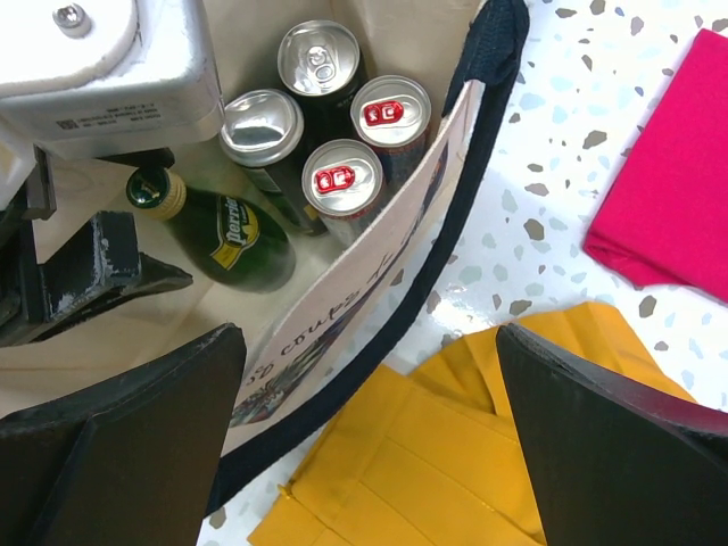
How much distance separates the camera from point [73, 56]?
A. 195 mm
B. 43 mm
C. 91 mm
C
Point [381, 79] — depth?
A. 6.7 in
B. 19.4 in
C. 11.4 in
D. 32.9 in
C
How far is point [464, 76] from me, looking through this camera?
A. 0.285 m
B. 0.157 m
B
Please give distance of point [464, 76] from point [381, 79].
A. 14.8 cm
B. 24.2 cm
A
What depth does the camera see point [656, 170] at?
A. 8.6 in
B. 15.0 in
B
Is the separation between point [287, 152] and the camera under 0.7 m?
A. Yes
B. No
A
